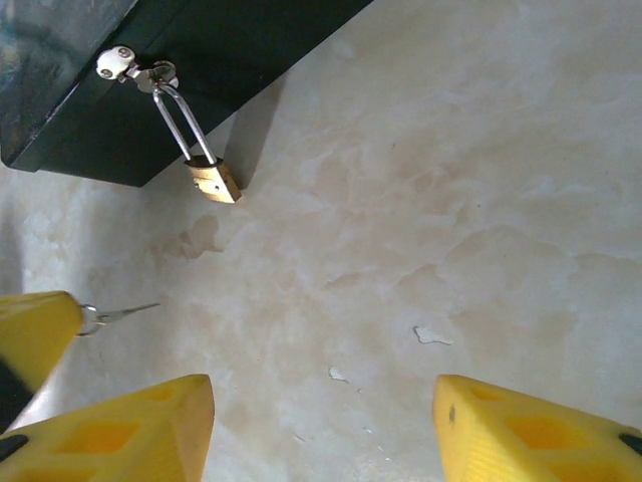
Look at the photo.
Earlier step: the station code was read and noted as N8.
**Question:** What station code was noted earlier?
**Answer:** The station code noted earlier was N8.

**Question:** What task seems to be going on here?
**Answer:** Probably unlocking something with a key

**Question:** Range to the key near column 125, row 312 (mm)?
**Answer:** Depth: 308 mm.

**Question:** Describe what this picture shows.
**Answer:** Yellow gripper fingers reach in from the bottom over a mottled beige surface, with a padlocked dark box at the upper left and a yellow piece with a thin metal key-like part at the left edge.

**Question:** How distant is the spot at column 509, row 57 from the spot at column 126, row 387 (mm)?
**Answer:** Estimated: 326 mm.

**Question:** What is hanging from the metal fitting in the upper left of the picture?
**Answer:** It is a brass padlock with a long silver shackle.

**Question:** How far apart, point to point, are the key near column 125, row 312 and the latch near column 150, row 75 (mm)?
**Answer:** About 191 mm apart.

**Question:** The latch near column 150, row 75 and the spot at column 574, row 232: which of them is farther from the lens?
**Answer:** I'd go with the latch near column 150, row 75.

